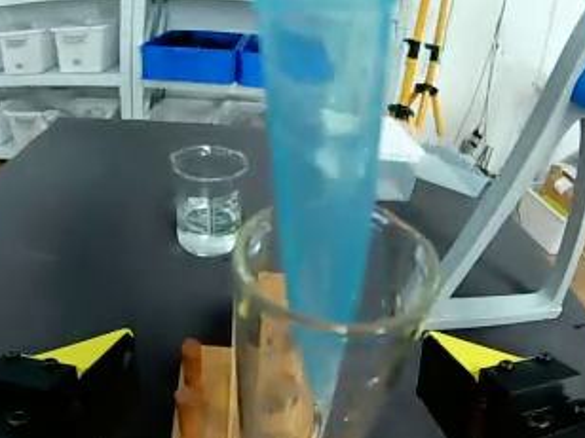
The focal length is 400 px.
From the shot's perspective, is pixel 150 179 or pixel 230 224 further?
pixel 150 179

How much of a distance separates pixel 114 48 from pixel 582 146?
1977 millimetres

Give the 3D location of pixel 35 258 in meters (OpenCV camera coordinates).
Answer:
(-0.234, 0.039, 0.311)

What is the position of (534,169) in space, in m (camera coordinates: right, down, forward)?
(0.163, -0.031, 0.234)

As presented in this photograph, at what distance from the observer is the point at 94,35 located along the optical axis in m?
1.511

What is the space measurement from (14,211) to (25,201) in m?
0.020

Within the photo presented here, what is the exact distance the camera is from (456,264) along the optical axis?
27.8cm

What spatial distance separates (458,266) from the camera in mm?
275

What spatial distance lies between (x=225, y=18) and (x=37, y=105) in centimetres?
115.2

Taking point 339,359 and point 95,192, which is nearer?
point 339,359

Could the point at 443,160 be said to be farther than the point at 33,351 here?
Yes

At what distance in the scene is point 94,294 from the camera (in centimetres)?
29.3

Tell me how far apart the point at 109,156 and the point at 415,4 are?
163.7 centimetres

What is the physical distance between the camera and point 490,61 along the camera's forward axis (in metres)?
2.153

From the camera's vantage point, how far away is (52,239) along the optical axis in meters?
0.337

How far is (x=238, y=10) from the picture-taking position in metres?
1.950

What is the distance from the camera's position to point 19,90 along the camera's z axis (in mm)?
1867
